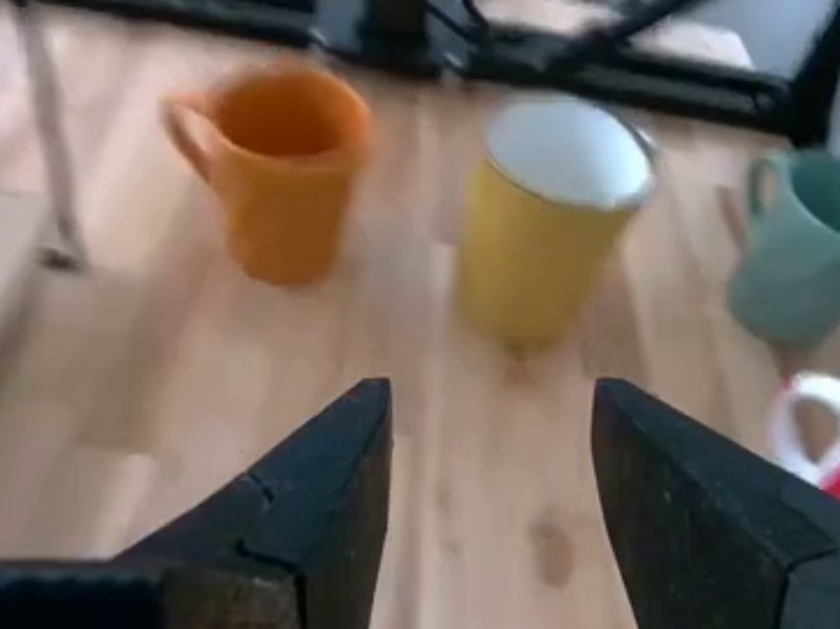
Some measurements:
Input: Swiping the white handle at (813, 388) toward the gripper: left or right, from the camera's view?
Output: left
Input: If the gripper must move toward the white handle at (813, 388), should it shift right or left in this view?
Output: right
